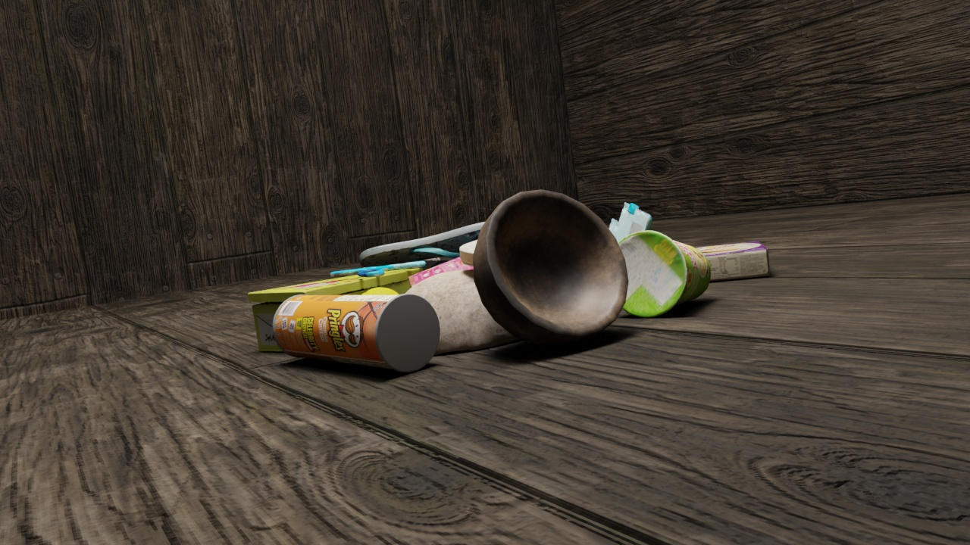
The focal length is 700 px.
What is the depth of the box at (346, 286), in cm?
95.8
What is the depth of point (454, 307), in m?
0.768
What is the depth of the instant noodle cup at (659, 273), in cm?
82.3
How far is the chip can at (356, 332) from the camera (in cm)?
73.9
